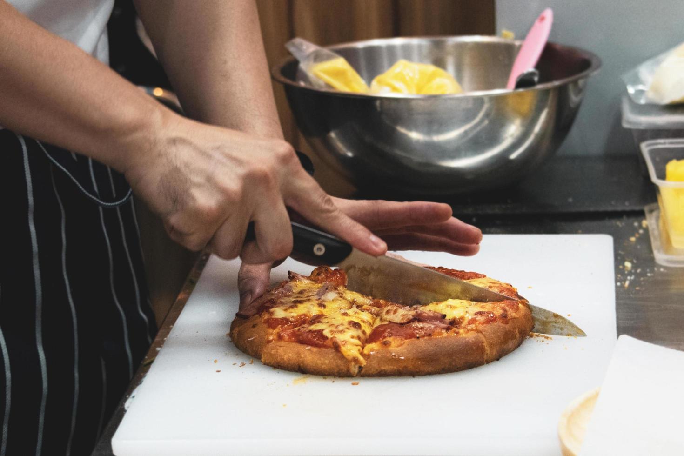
Q: how big is the round pizza lengthwise
(Unit: centimetres)
A: 21.8 cm
Q: What is the depth value of the stainless steel mixing bowl? (Unit: centimetres)
A: 107.7 cm
Q: Between the plastic bag at pixel column 415, row 80 and the chef's knife, what's closest to the camera?
A: the chef's knife
Q: What distance separates the chef's knife at pixel column 406, row 279 from the plastic bag at pixel column 415, row 80? (Unit: centimetres)
A: 31.9 cm
Q: Report the depth value at the round pizza. (Unit: centimetres)
A: 88.4 cm
